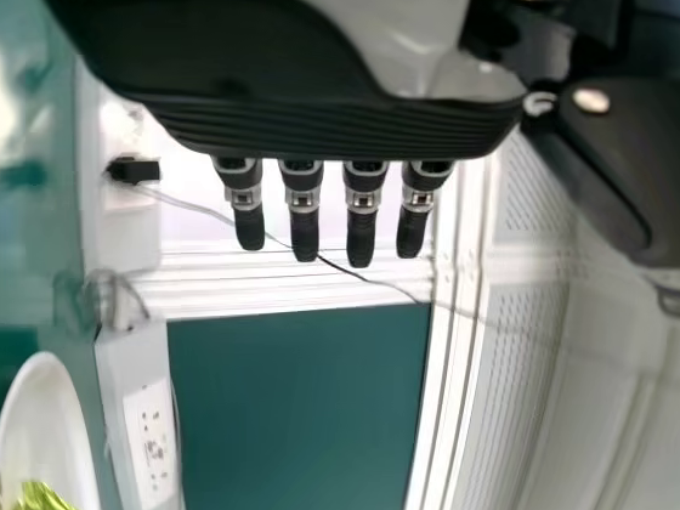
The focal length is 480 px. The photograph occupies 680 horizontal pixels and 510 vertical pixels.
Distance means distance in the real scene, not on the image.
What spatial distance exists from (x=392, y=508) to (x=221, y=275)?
64.0 cm

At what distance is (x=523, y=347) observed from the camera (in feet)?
3.234

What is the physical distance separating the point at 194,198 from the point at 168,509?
19.71 inches

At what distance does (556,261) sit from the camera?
0.968m

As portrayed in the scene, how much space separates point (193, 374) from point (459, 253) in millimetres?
499

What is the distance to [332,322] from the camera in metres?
0.771

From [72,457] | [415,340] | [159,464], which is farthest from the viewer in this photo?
[415,340]

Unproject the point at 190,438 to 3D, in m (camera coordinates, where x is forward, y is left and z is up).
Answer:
(0.714, 0.243, -0.298)

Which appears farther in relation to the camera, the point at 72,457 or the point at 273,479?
the point at 273,479

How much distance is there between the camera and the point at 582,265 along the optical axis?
100.3 cm

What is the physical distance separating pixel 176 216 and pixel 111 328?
18.2 centimetres

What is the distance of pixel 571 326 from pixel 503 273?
0.297 metres

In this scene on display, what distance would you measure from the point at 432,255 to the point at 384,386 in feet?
0.828

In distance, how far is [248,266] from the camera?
0.705 m

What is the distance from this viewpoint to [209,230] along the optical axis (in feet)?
2.219

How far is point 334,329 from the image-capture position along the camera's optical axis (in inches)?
30.53

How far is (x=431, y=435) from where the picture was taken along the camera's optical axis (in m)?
0.930

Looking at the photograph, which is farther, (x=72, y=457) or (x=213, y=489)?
(x=213, y=489)

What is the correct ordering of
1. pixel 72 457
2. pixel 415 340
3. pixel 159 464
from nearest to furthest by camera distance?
pixel 72 457
pixel 159 464
pixel 415 340

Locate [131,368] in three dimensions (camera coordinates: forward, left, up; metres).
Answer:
(0.597, 0.282, -0.154)

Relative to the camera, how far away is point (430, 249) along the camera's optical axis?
83.4 cm

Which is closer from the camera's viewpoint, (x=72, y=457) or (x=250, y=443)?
(x=72, y=457)

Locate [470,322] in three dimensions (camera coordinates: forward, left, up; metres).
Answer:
(0.888, -0.250, -0.130)
